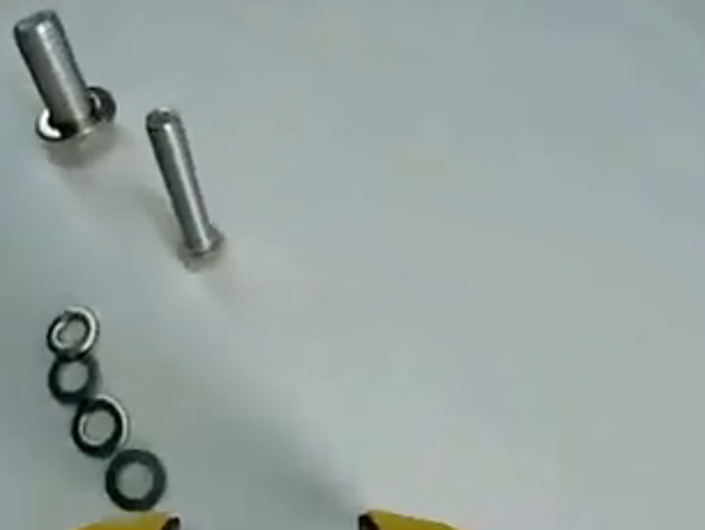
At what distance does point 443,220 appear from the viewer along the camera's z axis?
0.592 feet

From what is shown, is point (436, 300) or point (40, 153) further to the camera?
point (40, 153)

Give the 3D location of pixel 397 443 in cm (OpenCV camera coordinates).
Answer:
(1.4, 5.1, 13.5)

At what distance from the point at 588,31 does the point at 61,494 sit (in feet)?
1.27

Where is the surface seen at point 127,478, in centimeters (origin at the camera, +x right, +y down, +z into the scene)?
(-6.3, 6.1, 12.0)

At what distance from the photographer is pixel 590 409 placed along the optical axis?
14.6cm

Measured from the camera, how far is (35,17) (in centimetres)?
13.8

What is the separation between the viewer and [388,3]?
272mm

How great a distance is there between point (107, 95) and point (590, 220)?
0.699 ft

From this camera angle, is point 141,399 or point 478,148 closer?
point 141,399

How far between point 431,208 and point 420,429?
0.08 m

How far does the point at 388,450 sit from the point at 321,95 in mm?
155

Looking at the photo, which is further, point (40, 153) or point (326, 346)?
point (40, 153)

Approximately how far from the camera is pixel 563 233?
18.3cm

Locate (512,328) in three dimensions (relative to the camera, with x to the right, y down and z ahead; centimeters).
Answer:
(5.5, 2.0, 15.9)

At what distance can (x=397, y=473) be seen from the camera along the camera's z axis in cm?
13.0

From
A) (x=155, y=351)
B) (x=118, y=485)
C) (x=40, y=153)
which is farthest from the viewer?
(x=40, y=153)

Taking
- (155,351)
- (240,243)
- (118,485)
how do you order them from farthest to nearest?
(240,243) > (155,351) > (118,485)

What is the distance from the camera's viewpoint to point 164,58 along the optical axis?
227 mm

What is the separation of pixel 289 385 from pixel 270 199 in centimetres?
7.2

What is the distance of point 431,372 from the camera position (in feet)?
0.48

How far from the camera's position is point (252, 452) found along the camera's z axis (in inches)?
5.08

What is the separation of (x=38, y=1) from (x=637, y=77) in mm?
431
